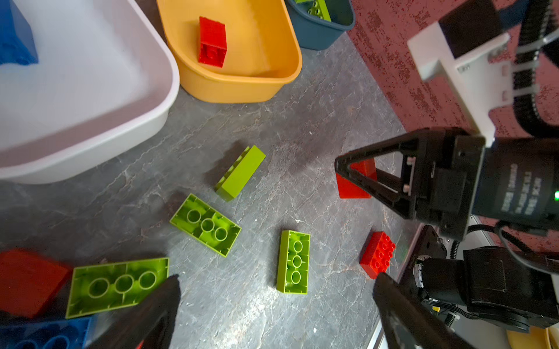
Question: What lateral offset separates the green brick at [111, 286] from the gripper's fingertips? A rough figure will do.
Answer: Around 0.13 meters left.

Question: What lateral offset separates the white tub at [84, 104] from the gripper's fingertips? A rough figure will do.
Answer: Around 0.19 meters left.

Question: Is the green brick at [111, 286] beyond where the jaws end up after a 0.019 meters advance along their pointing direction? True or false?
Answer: true

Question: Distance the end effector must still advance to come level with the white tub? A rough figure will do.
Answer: That'd be 0.14 meters.

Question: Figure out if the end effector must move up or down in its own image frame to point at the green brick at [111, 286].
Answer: Down, as the camera sees it.

